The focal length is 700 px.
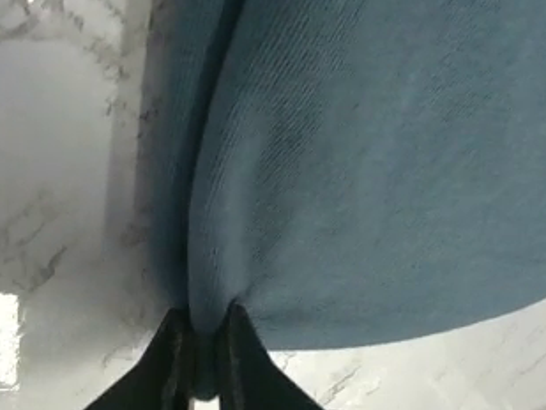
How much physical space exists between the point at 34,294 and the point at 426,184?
0.09 meters

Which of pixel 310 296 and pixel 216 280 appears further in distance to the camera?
pixel 310 296

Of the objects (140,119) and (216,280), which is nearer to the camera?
(140,119)

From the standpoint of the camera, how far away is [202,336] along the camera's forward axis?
127 millimetres

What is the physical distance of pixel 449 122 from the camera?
0.490ft

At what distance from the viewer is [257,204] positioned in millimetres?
133

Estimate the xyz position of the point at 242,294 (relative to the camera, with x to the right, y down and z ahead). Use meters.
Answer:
(-0.007, 0.019, 0.147)

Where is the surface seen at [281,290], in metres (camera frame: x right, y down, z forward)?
(0.002, 0.019, 0.155)

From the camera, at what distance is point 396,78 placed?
5.21 inches

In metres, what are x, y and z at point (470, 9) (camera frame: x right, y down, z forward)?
(0.036, -0.036, 0.132)

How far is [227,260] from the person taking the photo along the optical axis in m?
0.14

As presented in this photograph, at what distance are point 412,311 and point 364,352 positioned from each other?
0.03 metres

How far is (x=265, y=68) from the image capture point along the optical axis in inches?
4.53

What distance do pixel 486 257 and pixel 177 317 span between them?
0.10m

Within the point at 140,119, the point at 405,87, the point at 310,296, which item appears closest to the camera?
the point at 140,119

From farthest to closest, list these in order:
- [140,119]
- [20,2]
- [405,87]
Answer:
[405,87] > [140,119] > [20,2]

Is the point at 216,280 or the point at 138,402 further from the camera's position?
the point at 216,280

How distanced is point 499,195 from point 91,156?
0.11 meters

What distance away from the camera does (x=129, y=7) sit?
0.10 metres

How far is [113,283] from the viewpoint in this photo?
13.1 centimetres

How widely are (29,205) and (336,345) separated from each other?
3.94 inches

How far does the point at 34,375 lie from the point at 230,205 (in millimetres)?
53

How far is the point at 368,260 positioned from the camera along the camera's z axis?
0.17 meters
